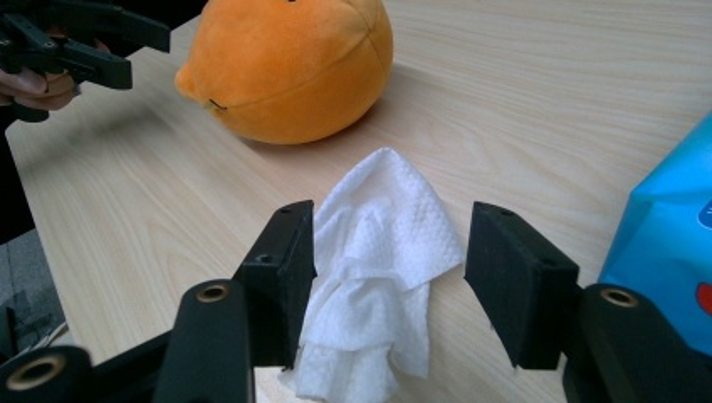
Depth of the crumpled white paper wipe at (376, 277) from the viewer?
Approximately 0.156 meters.
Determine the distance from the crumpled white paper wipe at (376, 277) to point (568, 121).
Approximately 0.159 meters.
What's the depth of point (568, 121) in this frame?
Approximately 0.220 meters.
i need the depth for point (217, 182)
Approximately 0.269 meters.
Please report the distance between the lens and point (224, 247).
Approximately 0.225 meters.
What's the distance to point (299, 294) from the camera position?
Approximately 0.086 meters.
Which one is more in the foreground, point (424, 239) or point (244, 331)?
Point (244, 331).
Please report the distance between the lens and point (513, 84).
Approximately 0.255 meters.
